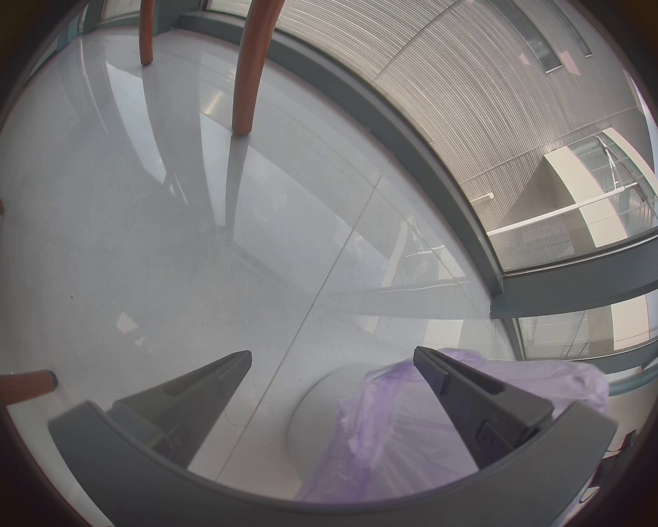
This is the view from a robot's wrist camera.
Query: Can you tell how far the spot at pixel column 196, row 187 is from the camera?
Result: 0.149 m from the camera.
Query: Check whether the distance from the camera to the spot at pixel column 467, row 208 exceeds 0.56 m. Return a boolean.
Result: False
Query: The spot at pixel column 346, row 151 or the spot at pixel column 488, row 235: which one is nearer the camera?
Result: The spot at pixel column 346, row 151 is in front.
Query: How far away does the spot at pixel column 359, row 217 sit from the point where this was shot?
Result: Somewhere near 0.244 m.
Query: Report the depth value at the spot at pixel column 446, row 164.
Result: Somewhere near 0.346 m.
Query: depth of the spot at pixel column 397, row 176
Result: Looks like 0.313 m.
